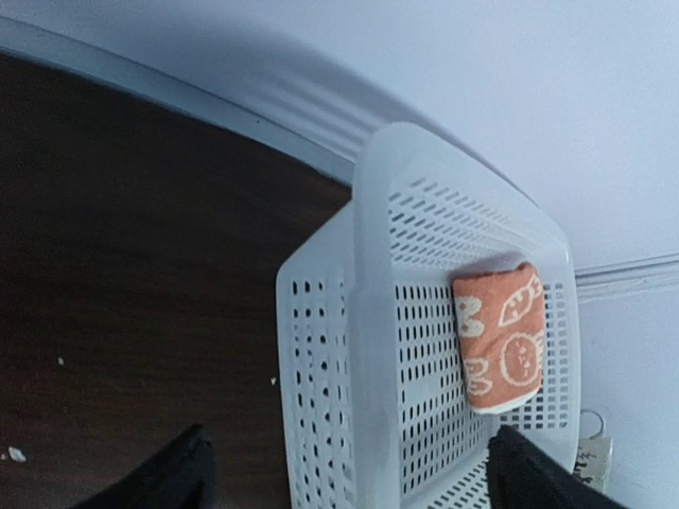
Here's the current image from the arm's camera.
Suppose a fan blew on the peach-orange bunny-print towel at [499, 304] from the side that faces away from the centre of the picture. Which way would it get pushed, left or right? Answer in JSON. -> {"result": "left"}
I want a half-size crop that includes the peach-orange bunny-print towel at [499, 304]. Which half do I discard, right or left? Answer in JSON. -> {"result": "left"}
